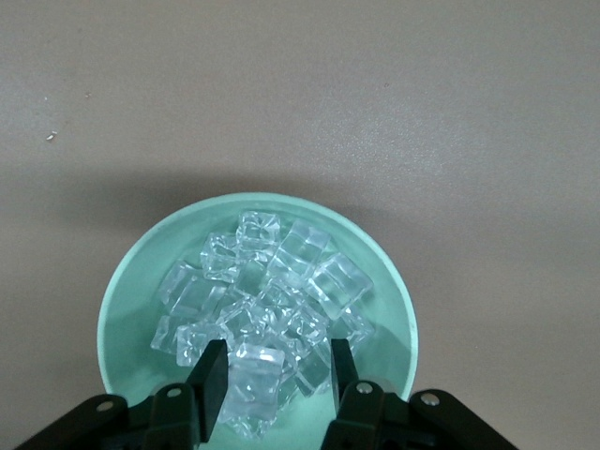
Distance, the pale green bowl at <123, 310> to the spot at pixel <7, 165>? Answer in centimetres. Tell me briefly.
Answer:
I get 10.9 cm.
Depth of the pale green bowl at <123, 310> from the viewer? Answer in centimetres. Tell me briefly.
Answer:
The camera is 16.1 cm from the pale green bowl at <123, 310>.
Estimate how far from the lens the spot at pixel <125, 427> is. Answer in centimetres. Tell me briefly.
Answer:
About 10.5 cm.
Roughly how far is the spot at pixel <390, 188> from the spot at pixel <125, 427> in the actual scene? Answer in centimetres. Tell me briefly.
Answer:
Just about 15.3 cm.
